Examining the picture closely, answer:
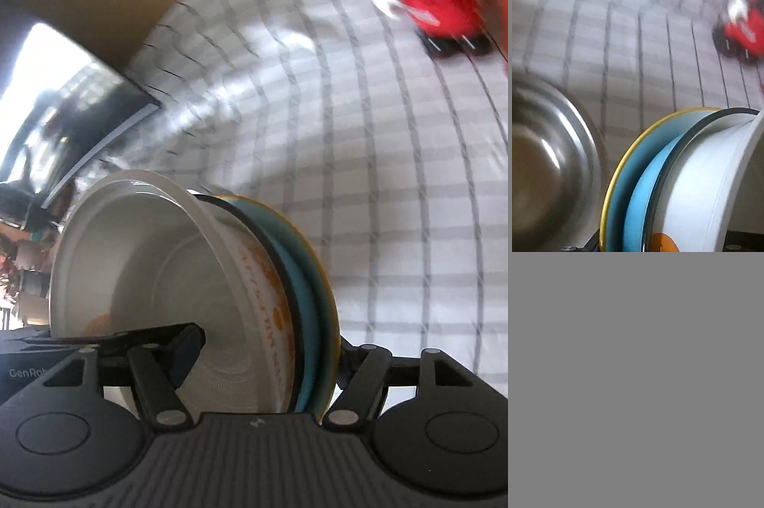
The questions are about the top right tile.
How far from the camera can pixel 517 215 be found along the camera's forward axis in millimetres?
232

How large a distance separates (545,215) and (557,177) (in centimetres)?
3.8

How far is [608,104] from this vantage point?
33.0cm

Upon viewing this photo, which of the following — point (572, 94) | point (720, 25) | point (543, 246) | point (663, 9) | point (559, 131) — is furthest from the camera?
point (720, 25)

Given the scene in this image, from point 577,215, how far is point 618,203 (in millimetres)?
116

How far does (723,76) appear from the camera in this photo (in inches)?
17.42

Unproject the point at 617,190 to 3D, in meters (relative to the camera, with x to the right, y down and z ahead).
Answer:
(-0.009, 0.028, 0.122)

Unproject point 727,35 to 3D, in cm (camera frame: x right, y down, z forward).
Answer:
(14.7, -15.6, 44.9)

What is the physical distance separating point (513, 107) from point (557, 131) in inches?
1.82

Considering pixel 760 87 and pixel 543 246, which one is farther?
pixel 760 87

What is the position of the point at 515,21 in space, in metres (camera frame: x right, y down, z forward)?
(-0.150, -0.133, 0.316)

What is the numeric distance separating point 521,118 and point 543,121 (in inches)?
0.85

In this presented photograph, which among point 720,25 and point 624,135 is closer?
point 624,135

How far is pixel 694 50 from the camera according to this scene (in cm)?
43.6

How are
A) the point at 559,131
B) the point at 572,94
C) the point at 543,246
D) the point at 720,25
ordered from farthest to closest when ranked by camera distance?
1. the point at 720,25
2. the point at 572,94
3. the point at 559,131
4. the point at 543,246

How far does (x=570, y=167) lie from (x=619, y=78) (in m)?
0.143

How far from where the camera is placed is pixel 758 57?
1.539 feet

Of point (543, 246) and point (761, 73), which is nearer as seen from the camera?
point (543, 246)

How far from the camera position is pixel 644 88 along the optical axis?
0.362m

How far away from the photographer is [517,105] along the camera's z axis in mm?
241

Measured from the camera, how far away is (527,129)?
0.849ft

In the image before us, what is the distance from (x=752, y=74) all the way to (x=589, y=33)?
295mm

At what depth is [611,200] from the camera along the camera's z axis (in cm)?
11.9
